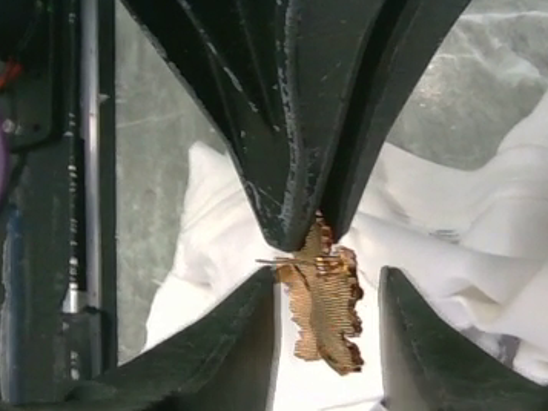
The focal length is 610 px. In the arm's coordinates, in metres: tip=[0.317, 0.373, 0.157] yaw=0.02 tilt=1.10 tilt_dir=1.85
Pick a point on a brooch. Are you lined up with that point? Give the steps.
Brooch: at (324, 298)
Where the gripper would land if it went straight down: (328, 279)
Error right in the image ≈ 0.002 m
Error up in the image ≈ -0.004 m
Image right, in the arm's axes = (cos(yaw), sin(yaw)) = (cos(0.02), sin(0.02)) = (1.000, 0.020)
Image up, in the arm's axes = (-sin(yaw), cos(yaw)) = (-0.020, 1.000)
Move = error right · image right + error up · image up = 0.002 · (1.000, 0.020) + (-0.004) · (-0.020, 1.000) = (0.002, -0.004) m
Goal = tip + move = (0.317, 0.373) + (0.002, -0.004) = (0.319, 0.369) m
Length of the move = √(0.002² + (-0.004)²) = 0.004 m
Lined up (within 0.02 m)? 0.004 < 0.02, so yes
